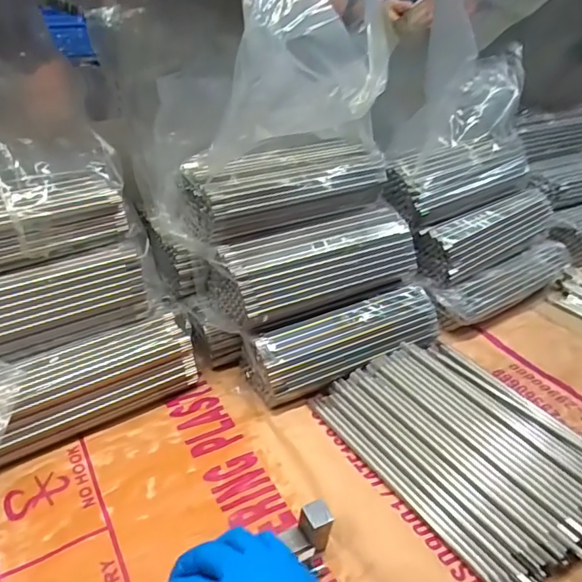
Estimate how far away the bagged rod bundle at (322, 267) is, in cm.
56.6
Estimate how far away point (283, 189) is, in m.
0.522
